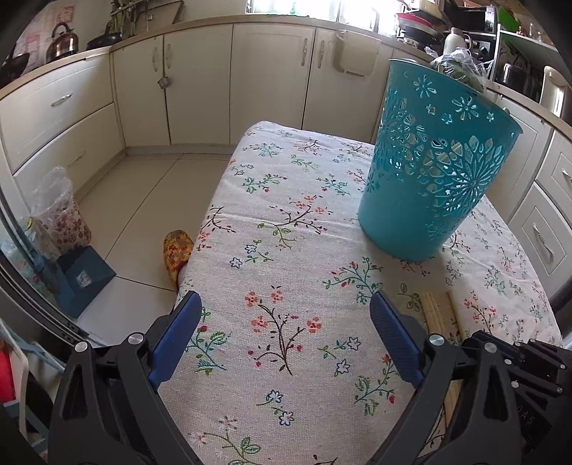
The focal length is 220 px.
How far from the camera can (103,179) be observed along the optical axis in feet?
3.09

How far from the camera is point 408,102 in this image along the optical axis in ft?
0.37

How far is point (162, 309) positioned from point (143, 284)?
117 millimetres

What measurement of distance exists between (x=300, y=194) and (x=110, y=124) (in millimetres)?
1349

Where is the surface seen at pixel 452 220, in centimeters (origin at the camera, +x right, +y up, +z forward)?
(13.6, 0.9, 14.1)

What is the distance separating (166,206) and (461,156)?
955mm

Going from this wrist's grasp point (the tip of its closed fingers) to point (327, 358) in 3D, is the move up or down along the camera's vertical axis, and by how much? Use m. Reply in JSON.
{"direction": "down", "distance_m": 0.043}

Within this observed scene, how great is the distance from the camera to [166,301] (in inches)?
21.73

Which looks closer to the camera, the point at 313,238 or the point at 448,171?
the point at 448,171

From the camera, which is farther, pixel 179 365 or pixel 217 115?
pixel 217 115

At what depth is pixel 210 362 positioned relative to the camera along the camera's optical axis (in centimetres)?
10.7

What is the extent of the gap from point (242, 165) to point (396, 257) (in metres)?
0.20

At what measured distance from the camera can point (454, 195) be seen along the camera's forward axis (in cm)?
12.2

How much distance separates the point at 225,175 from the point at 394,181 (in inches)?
7.19

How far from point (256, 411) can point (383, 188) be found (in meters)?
0.18

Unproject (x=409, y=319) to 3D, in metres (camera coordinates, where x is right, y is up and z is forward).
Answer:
(0.055, -0.038, 0.080)

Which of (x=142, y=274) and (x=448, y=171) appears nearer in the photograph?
(x=448, y=171)

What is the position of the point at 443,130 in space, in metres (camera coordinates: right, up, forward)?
(0.099, 0.064, 0.100)

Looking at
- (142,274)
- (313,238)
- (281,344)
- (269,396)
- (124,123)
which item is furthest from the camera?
(124,123)

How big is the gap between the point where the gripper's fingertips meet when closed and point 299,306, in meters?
0.02

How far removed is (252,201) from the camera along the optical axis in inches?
8.50

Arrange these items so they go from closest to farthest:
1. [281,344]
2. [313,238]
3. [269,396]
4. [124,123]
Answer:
[269,396]
[281,344]
[313,238]
[124,123]

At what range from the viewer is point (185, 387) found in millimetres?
93

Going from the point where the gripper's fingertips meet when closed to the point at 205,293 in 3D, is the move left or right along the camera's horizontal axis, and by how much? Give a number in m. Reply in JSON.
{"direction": "left", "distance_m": 0.054}

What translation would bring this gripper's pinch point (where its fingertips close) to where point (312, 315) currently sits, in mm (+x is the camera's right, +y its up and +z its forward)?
(19, -21, 10)

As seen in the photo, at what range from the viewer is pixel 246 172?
25.0 centimetres

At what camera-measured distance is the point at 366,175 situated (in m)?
0.29
